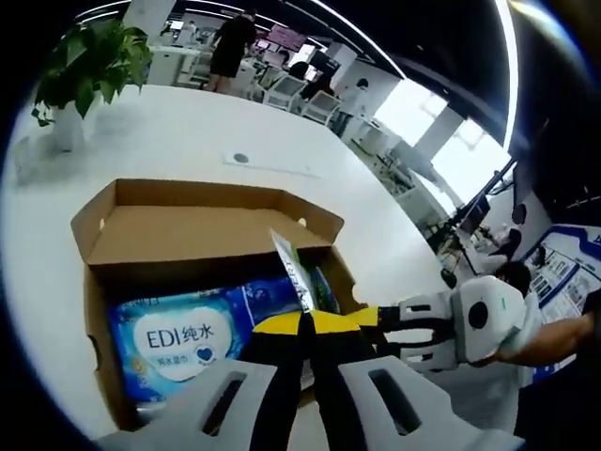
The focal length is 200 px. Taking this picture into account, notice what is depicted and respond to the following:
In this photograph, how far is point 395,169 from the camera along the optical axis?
141.35 inches

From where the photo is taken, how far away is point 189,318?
6.33 inches

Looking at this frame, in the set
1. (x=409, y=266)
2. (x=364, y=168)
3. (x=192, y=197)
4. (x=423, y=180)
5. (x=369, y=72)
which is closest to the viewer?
(x=192, y=197)

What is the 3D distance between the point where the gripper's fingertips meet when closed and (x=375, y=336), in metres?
0.09

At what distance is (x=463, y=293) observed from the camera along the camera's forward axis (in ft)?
0.43

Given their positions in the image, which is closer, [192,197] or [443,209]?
[192,197]

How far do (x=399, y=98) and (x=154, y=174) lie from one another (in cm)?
608.3

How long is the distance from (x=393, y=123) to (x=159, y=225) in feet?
18.90

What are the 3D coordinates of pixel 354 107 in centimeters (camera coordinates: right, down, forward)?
(82.6, -205.5, 301.4)

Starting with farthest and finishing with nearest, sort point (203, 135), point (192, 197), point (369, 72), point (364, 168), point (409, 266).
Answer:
point (369, 72) > point (364, 168) > point (409, 266) > point (203, 135) > point (192, 197)

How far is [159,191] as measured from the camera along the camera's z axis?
8.91 inches

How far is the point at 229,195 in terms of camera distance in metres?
0.30

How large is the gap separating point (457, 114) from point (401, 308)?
5550 millimetres

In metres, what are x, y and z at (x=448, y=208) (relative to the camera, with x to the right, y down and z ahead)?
(1.769, -0.200, 2.041)

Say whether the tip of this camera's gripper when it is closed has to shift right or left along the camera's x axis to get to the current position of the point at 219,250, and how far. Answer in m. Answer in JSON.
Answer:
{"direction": "left", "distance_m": 0.084}

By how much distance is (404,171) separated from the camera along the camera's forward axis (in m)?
3.64

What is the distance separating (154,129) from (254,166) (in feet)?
1.01

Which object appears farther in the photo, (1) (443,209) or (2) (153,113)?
(1) (443,209)

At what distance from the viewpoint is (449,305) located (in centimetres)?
14.7

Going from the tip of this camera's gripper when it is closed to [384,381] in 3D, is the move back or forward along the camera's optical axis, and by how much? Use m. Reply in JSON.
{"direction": "back", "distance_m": 0.079}

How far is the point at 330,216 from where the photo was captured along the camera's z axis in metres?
0.28

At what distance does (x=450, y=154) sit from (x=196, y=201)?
204.56 inches

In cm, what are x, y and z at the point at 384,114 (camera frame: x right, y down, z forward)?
(219.2, -313.1, 474.6)

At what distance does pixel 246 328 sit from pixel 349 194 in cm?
52.6

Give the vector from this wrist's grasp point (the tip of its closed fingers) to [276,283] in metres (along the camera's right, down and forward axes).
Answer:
(-0.034, 0.018, 0.097)

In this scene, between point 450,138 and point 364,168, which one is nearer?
point 364,168

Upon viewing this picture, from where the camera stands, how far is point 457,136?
3438 mm
